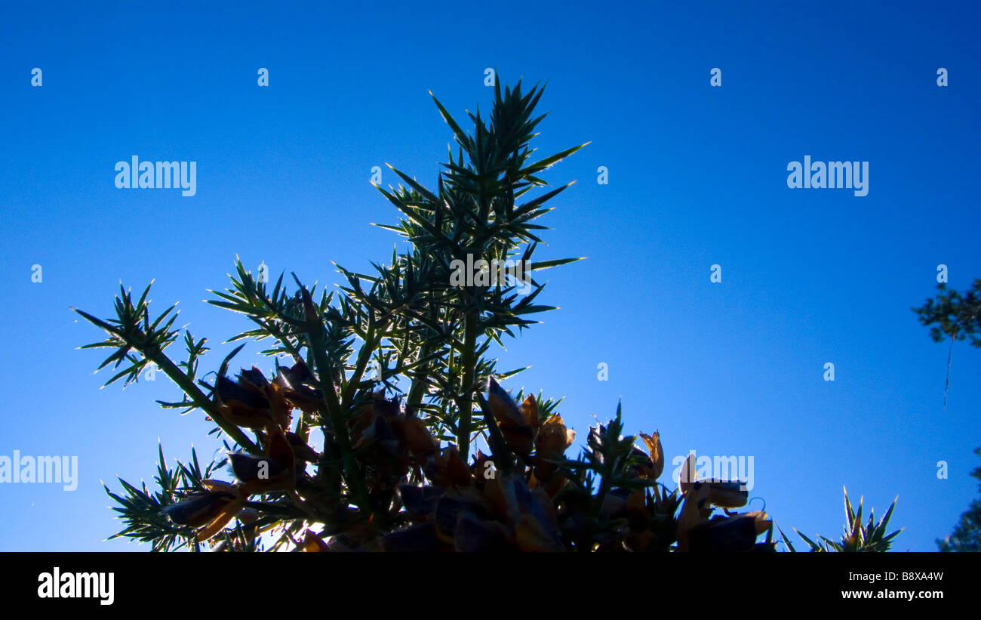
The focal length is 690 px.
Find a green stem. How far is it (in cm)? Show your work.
Position in the image: (336, 414)
Edge pixels: (309, 320), (366, 510)
Apparent size = sqrt((366 - 309)^2 + (510 - 320)^2) = 198 px
True size ≈ 3.9 cm
Distance = focal length * true size / apparent size = 690 * 3.9 / 198 = 13.6 cm
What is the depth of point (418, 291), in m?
0.156
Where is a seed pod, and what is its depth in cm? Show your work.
Position in the image: (510, 420)
Edge pixels: (489, 380), (529, 453)
Apparent size = sqrt((529 - 489)^2 + (453 - 380)^2) = 83 px
True size ≈ 1.7 cm
Distance = focal length * true size / apparent size = 690 * 1.7 / 83 = 14.1 cm
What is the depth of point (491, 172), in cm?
15.1
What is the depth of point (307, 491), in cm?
13.5
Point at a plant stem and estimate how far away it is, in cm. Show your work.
Position in the image: (468, 383)
Edge pixels: (464, 459), (472, 310)
Apparent size = sqrt((472 - 464)^2 + (459 - 310)^2) = 149 px
True size ≈ 3.3 cm
Distance = focal length * true size / apparent size = 690 * 3.3 / 149 = 15.3 cm
